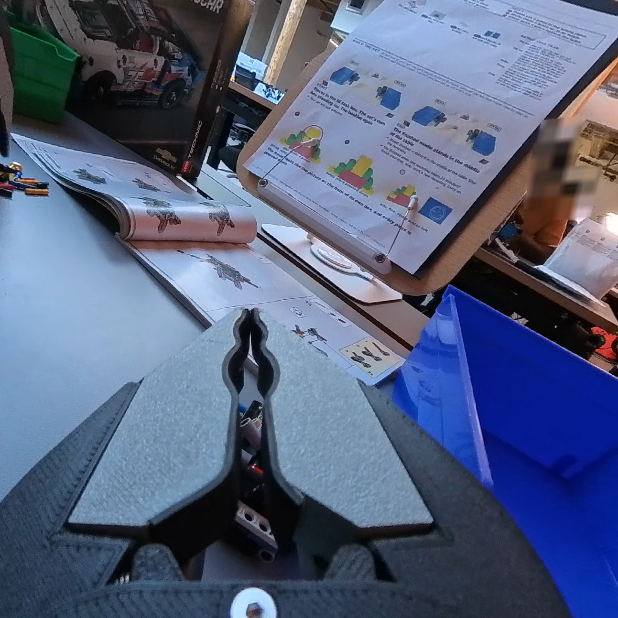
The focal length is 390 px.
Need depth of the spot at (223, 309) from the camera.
It's 13.5 inches away.
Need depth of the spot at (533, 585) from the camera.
It's 2.3 inches away.
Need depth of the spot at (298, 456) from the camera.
It's 2.9 inches away.
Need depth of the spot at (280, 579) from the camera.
It's 6.6 inches away.
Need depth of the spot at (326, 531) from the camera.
It's 2.5 inches away.
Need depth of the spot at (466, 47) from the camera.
It's 22.8 inches away.
